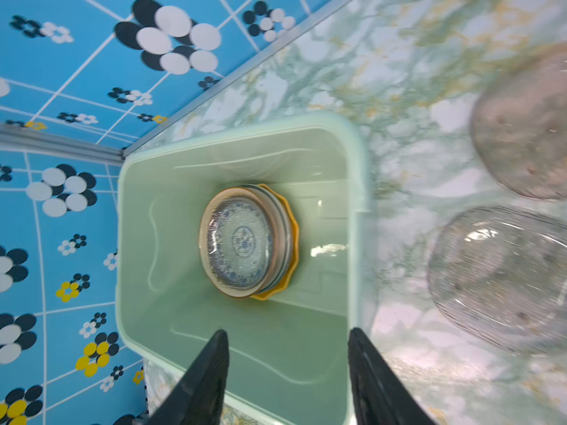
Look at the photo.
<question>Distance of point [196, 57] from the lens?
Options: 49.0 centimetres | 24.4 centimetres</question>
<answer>49.0 centimetres</answer>
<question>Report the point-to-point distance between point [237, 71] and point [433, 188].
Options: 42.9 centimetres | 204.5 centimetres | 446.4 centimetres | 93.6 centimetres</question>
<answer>42.9 centimetres</answer>
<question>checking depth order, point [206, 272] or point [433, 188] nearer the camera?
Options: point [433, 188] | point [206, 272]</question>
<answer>point [433, 188]</answer>
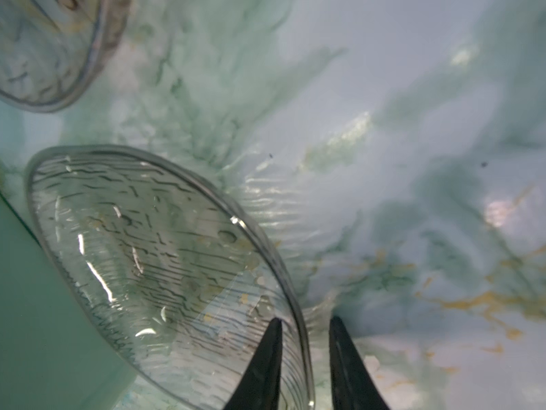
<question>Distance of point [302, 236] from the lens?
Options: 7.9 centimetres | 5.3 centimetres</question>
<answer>7.9 centimetres</answer>
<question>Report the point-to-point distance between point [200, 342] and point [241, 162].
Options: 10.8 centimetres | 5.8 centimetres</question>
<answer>10.8 centimetres</answer>
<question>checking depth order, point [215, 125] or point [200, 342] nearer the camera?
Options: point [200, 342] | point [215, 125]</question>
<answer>point [215, 125]</answer>
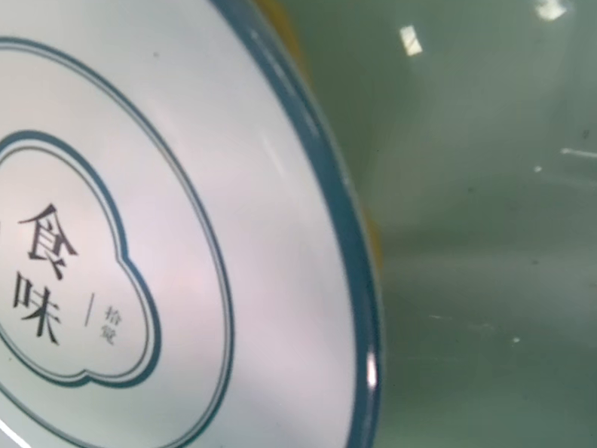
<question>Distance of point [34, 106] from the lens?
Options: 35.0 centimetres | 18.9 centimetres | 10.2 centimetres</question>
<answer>10.2 centimetres</answer>
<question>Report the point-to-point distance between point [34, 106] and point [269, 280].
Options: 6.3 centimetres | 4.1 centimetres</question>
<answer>6.3 centimetres</answer>
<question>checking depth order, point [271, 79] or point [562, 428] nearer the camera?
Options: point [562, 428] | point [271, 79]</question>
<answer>point [271, 79]</answer>
